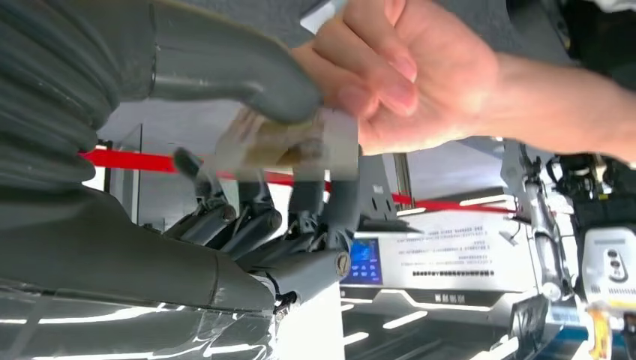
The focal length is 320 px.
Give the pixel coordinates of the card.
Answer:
[300, 143]

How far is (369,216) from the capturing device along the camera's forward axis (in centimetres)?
118.9

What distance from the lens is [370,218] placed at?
1.188 metres
